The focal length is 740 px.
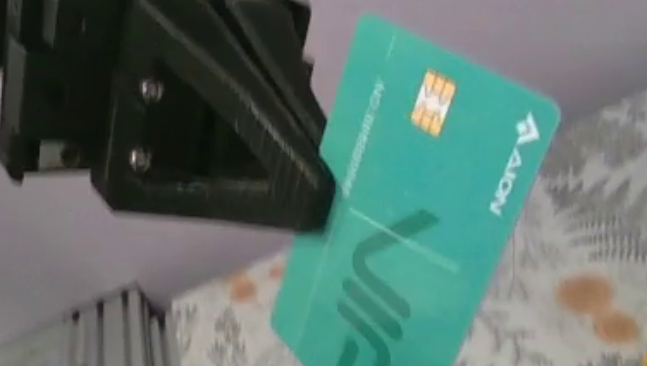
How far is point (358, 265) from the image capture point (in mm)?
165

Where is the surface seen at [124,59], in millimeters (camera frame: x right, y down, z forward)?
(-56, -35, 200)

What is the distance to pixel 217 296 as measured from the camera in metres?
0.73

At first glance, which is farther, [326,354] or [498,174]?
[326,354]

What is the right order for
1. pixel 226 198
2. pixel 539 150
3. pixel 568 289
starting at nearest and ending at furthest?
1. pixel 539 150
2. pixel 226 198
3. pixel 568 289

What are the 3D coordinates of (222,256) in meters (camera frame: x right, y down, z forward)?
(-0.110, 0.079, 0.787)

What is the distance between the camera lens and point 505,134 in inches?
5.28

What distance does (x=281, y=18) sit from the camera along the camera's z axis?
0.21 metres

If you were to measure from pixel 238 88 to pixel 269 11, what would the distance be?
4.1 centimetres

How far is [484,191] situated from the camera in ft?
0.45

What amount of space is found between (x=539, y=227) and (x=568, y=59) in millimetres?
206

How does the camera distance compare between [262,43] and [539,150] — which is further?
[262,43]

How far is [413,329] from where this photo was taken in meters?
0.15

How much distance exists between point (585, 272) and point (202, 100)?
0.48 meters

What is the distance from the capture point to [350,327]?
6.61 inches

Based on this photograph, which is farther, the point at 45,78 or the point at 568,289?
the point at 568,289

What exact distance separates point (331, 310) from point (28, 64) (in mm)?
110

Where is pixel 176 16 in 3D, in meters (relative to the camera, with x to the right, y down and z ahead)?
(-0.039, -0.044, 0.192)

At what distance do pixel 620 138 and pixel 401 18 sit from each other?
229 mm

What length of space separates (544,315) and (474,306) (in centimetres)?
47.6

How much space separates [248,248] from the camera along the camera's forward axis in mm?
787

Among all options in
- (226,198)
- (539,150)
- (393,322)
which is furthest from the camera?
(226,198)

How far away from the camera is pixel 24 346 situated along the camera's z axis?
2.488 feet
